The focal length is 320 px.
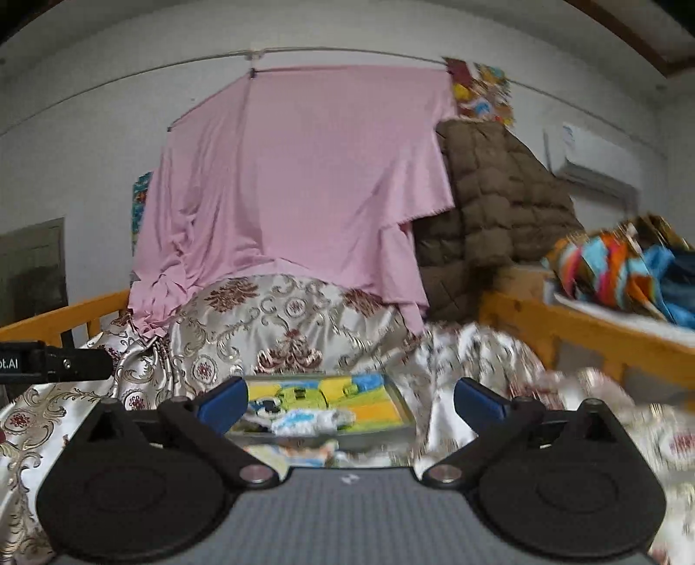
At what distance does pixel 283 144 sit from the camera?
1.173 m

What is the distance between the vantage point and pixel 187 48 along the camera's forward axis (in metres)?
1.082

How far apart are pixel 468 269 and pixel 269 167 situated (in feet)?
2.781

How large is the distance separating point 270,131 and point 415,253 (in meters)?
0.784

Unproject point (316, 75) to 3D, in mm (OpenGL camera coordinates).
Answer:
(-156, 1008, -1171)

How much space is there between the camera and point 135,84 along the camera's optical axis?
3.481 feet

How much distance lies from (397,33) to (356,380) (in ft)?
5.387

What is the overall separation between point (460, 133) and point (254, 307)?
0.808 m

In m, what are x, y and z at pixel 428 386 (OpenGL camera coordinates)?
(0.167, -0.179, -0.667)

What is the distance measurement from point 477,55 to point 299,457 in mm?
1918

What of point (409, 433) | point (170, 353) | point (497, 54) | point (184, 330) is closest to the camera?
point (409, 433)

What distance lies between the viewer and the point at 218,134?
1.141m

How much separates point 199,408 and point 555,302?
0.693 metres

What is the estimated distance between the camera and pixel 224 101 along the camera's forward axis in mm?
1136

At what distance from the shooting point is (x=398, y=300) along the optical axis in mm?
927

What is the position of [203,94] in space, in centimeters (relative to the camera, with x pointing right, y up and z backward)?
(-66.9, 94.5, -113.1)

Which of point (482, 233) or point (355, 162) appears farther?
point (355, 162)

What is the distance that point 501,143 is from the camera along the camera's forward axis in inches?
32.31

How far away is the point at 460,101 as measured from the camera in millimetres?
1238

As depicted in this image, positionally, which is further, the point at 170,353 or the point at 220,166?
the point at 220,166

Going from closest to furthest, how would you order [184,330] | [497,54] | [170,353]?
[170,353]
[184,330]
[497,54]

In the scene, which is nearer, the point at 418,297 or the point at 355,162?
the point at 418,297

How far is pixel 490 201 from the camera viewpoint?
76.7 centimetres
